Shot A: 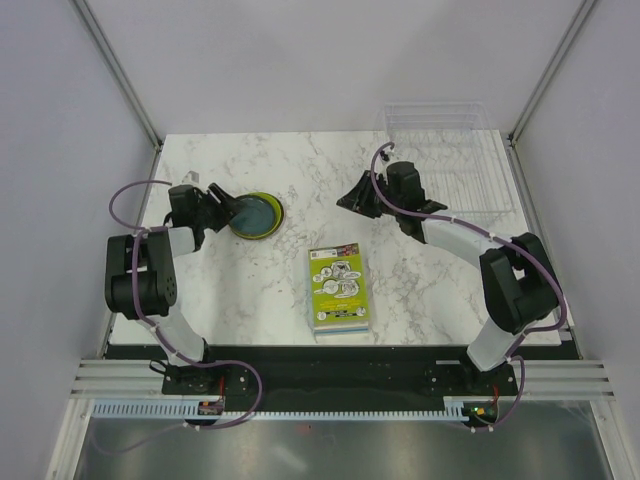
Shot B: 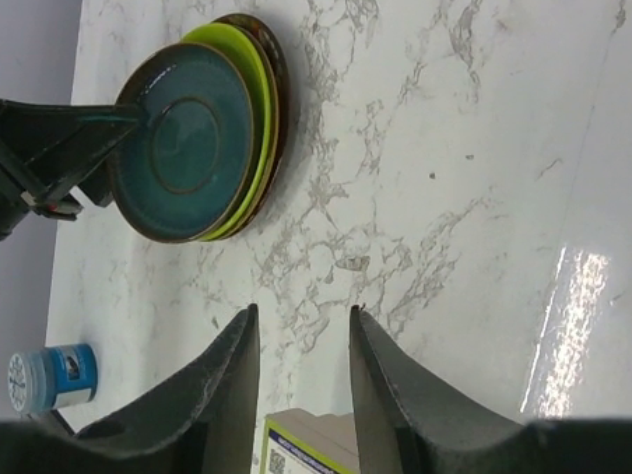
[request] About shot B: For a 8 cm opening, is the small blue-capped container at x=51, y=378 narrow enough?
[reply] yes
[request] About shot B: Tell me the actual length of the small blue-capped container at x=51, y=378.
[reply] Around 8.6 cm long.
